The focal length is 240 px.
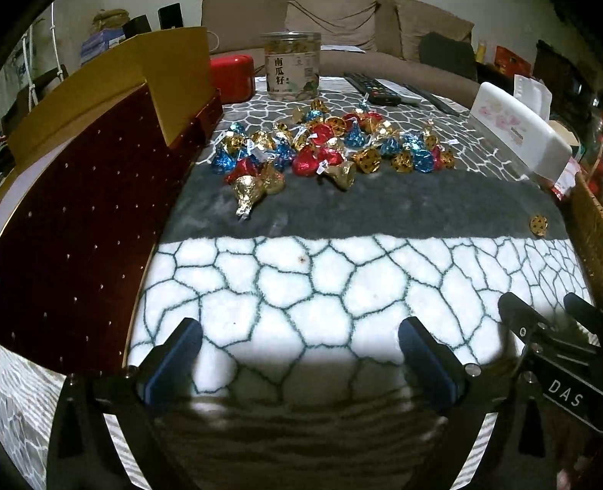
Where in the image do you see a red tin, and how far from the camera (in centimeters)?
(233,77), 26.6 centimeters

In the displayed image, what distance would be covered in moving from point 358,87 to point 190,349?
0.43 m

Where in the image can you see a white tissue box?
[519,131]

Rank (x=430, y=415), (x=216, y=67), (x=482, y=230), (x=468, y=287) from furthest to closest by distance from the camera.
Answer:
(x=216, y=67) → (x=482, y=230) → (x=468, y=287) → (x=430, y=415)

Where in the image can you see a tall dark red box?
[83, 227]

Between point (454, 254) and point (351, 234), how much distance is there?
0.07 metres

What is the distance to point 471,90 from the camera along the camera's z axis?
68.4 cm

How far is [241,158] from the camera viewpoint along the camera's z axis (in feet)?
0.55

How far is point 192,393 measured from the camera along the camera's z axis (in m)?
0.09

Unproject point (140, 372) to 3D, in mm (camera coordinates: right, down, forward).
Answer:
(-56, 44, 59)

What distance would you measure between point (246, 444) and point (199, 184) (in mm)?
180

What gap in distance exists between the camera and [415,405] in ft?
0.27

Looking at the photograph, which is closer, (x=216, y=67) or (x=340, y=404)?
(x=340, y=404)

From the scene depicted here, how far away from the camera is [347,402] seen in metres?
0.09

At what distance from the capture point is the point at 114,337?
8.5 centimetres

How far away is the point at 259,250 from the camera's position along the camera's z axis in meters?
0.14

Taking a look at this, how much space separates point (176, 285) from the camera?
120 mm

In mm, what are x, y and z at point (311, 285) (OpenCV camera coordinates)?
(5, 21, 122)

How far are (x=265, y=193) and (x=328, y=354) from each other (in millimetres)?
116

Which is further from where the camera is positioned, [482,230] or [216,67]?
[216,67]
